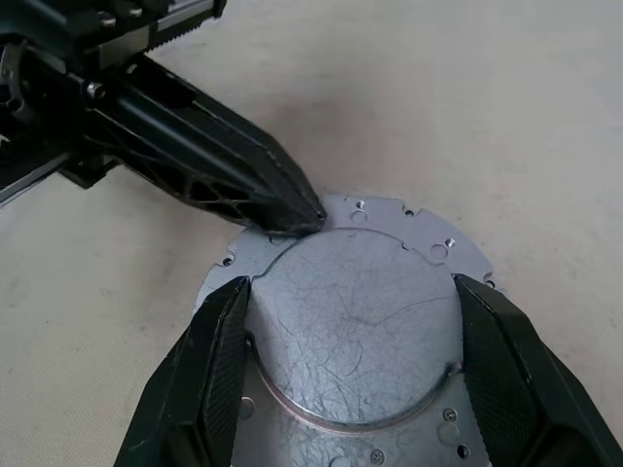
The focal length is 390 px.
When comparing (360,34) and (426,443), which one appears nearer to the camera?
(426,443)

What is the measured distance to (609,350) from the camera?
123mm

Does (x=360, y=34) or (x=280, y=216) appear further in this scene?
(x=360, y=34)

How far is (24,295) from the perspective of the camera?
0.484ft

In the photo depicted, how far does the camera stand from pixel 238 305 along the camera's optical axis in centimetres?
9.3

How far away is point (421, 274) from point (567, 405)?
46mm

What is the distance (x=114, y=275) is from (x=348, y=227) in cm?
9.6

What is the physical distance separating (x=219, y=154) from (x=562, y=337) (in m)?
0.124

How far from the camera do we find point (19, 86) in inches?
3.70

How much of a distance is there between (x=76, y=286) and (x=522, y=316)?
0.151m

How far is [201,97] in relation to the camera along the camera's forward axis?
10.9 centimetres

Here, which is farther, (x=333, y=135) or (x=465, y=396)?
(x=333, y=135)

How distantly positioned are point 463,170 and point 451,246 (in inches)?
2.70

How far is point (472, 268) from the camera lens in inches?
4.21

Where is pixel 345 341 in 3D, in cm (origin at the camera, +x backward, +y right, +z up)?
(-9.5, 1.0, -2.7)

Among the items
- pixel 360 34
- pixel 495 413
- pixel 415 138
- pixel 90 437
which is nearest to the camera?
pixel 495 413

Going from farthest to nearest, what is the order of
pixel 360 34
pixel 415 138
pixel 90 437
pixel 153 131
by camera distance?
pixel 360 34
pixel 415 138
pixel 90 437
pixel 153 131

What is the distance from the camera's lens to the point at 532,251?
0.144 metres

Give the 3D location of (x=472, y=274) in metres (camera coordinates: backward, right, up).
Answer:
(-0.106, 0.046, -0.011)

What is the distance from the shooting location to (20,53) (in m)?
0.090

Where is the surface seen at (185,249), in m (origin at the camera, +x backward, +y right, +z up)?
(-0.151, -0.048, -0.006)

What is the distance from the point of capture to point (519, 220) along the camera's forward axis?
0.152m

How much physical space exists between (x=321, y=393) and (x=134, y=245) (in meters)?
0.103
